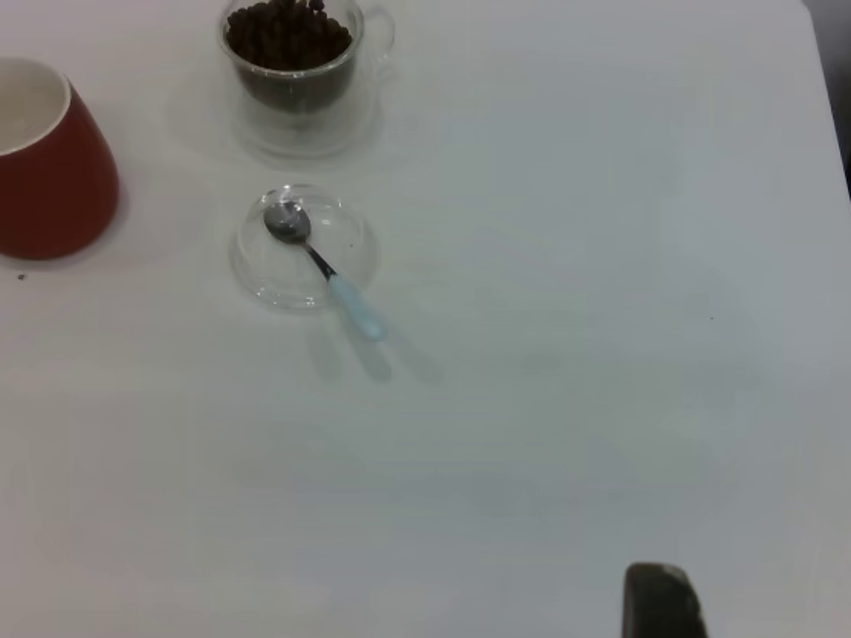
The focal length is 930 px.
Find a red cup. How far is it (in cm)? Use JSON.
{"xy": [48, 161], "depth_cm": 49.7}
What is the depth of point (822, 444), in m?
0.528
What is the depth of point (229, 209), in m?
0.594
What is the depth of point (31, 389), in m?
0.519
